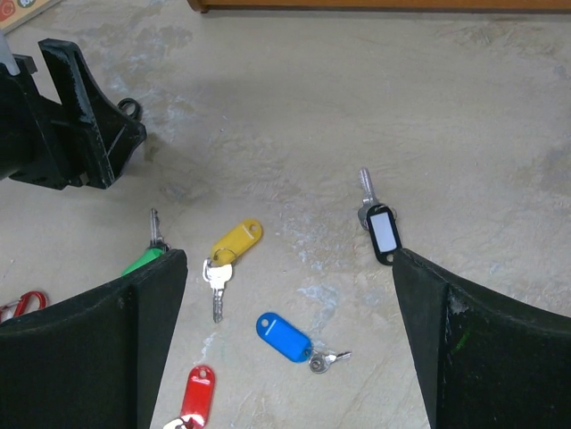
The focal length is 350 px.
To make the red tag at pixel (x=194, y=411) bump the blue-tagged key at pixel (x=288, y=340) by a sideways shove, should the shove go leftward or rightward, as the camera sees it?
A) rightward
B) leftward
A)
Going sideways from the right border of the picture to the blue-tagged key at pixel (x=288, y=340), would the path cross the red tag at pixel (x=194, y=411)'s horizontal position?
A) no
B) yes
A)
